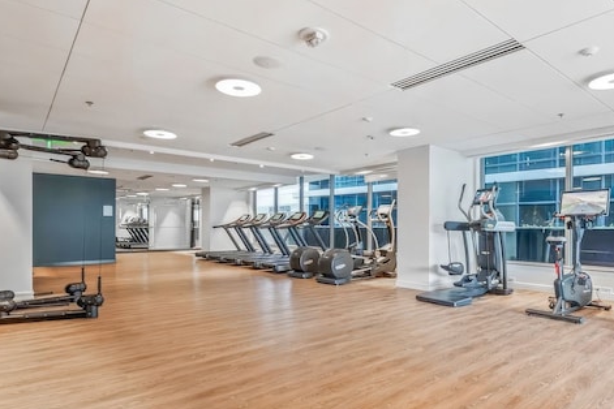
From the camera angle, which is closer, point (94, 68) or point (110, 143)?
point (94, 68)

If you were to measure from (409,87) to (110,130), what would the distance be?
4.67 metres

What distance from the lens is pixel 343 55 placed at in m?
3.27

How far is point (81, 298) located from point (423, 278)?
5397 millimetres

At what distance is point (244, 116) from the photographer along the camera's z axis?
17.3 feet

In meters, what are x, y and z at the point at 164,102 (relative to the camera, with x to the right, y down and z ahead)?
(-1.72, -1.24, 4.63)

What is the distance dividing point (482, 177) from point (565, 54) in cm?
509

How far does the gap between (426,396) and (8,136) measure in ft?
17.1

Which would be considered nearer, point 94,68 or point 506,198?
point 94,68

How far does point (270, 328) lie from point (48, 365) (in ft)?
6.83

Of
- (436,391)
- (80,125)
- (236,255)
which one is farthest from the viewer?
(236,255)

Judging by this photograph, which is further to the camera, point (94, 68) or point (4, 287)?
point (4, 287)

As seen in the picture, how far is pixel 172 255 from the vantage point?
538 inches

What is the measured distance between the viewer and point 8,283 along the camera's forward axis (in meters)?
6.02

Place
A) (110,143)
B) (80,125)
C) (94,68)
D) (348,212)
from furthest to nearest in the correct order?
(348,212) > (110,143) > (80,125) > (94,68)

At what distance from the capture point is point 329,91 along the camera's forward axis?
166 inches

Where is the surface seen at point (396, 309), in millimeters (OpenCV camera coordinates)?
(1229, 1425, 5491)

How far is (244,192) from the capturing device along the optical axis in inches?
575

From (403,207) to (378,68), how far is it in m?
4.34

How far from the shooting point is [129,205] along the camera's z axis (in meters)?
19.6

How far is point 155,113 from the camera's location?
5.15 metres

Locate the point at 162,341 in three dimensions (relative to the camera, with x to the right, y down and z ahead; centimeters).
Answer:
(-144, 136, 396)

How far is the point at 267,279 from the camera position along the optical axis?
846 centimetres
